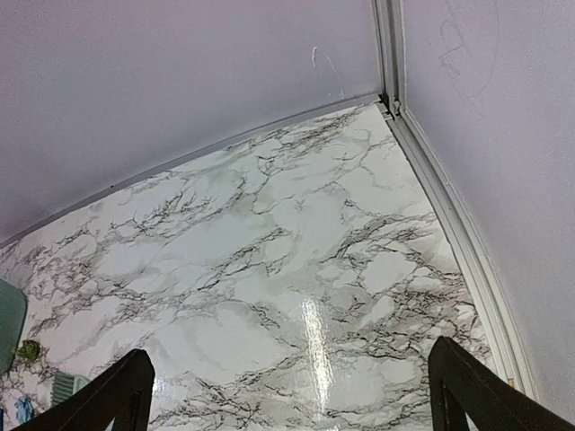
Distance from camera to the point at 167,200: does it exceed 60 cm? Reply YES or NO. NO.
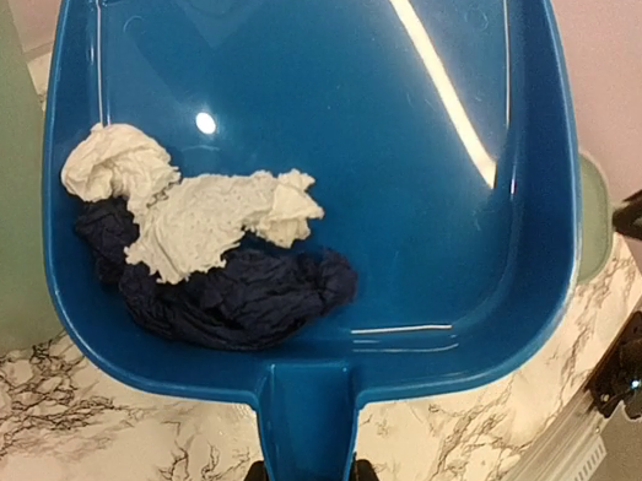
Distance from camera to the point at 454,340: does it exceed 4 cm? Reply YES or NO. YES.
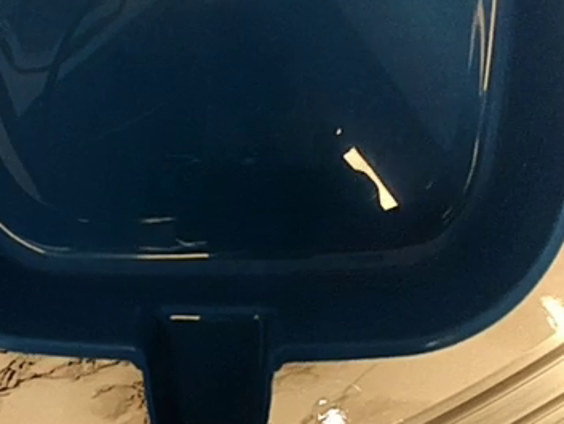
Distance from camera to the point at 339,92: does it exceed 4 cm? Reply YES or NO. YES.
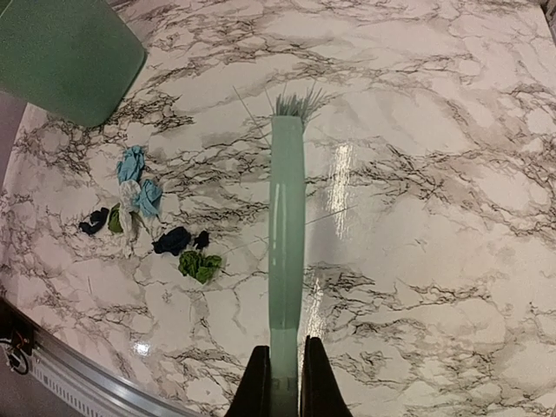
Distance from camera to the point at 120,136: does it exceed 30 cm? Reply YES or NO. YES.
